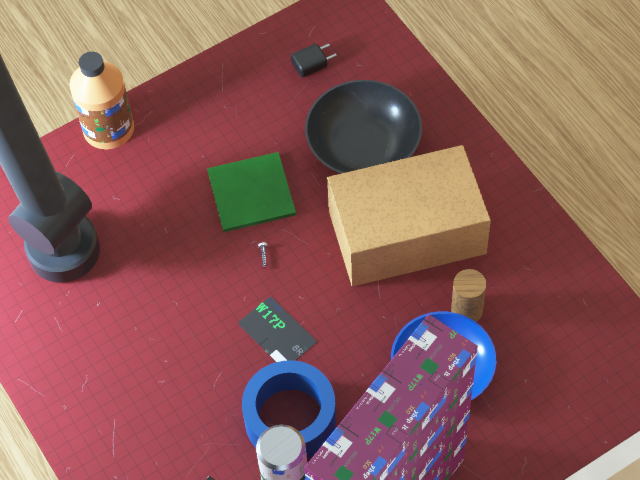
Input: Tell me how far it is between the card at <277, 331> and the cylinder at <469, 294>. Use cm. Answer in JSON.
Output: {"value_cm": 24}
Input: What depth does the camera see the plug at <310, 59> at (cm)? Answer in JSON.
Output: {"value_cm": 206}
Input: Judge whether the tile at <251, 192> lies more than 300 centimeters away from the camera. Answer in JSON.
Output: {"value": false}
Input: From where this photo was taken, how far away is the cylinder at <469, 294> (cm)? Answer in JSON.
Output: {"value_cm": 183}
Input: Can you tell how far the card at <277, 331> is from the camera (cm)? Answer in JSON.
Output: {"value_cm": 189}
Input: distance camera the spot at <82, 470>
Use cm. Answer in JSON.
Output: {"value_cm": 181}
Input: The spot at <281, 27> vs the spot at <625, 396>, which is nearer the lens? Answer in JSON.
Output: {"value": "spot at <625, 396>"}
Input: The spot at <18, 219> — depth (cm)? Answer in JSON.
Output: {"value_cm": 184}
